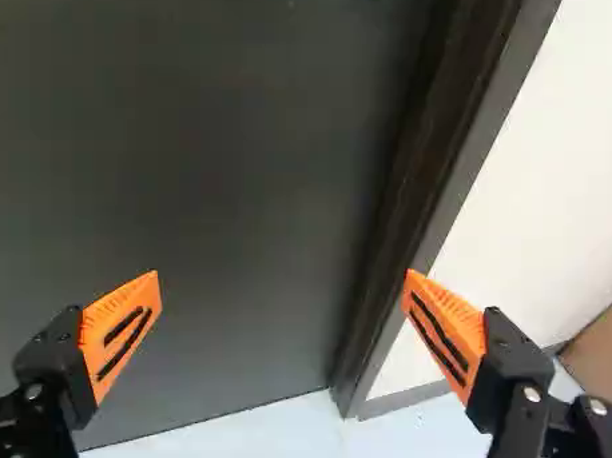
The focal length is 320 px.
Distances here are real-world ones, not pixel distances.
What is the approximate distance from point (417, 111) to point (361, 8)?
0.13 m

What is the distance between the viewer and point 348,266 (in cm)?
58.1

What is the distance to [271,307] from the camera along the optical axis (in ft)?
1.96

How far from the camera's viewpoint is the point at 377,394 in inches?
33.62

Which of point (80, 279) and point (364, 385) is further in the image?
point (364, 385)

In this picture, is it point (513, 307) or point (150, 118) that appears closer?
point (150, 118)

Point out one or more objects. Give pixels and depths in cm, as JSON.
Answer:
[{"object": "shut door", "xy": [104, 87], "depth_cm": 27.2}]

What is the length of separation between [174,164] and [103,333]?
0.839 feet

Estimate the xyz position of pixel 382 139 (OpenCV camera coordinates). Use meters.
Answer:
(0.097, -0.115, 0.409)

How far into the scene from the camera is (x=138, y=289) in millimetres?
157

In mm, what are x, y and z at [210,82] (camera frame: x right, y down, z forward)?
(-94, -145, 297)

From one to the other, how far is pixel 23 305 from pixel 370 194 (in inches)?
20.36

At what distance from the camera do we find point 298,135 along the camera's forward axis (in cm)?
36.6

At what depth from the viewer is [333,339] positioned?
757 mm

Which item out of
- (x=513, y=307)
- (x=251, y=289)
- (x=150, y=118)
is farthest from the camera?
(x=513, y=307)

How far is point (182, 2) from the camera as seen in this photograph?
0.25m

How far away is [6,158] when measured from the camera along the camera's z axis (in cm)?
28.6

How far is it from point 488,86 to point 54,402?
36.4 cm
